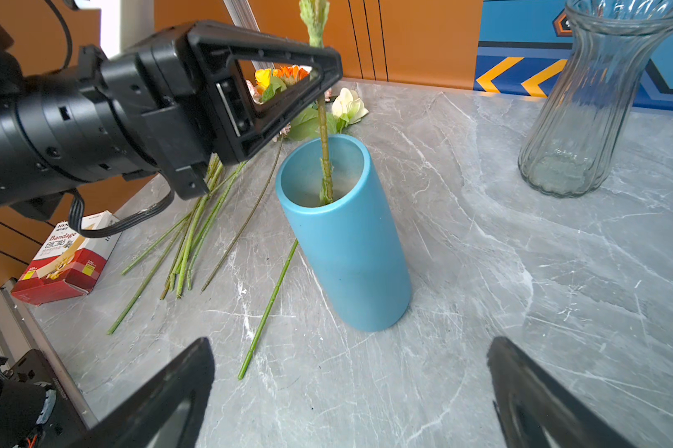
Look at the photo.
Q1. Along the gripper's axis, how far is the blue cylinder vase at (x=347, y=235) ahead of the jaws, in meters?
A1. 0.10 meters forward.

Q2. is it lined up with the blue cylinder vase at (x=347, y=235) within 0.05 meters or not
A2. Yes

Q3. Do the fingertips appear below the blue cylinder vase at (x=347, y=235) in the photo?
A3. Yes.

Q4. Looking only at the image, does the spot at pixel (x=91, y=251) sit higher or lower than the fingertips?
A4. Higher.

